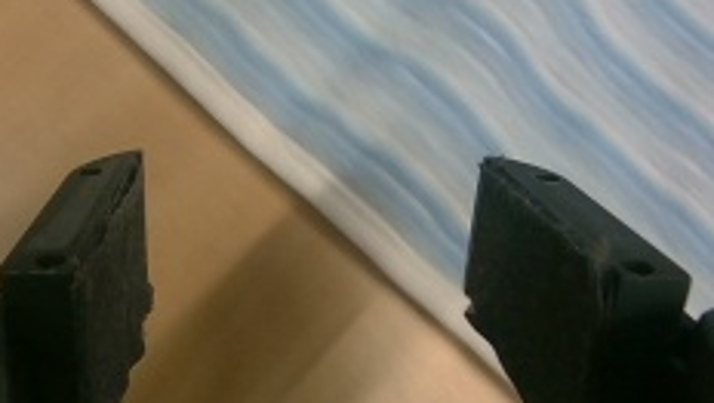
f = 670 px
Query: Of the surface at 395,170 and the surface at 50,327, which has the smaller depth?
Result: the surface at 50,327
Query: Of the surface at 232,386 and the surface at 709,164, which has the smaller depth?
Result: the surface at 232,386
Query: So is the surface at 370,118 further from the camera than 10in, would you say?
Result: nope
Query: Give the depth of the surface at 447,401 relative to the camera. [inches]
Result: 5.5in
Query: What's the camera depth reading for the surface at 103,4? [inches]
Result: 5.4in
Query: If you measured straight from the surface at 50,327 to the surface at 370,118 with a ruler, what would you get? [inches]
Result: 3.6in
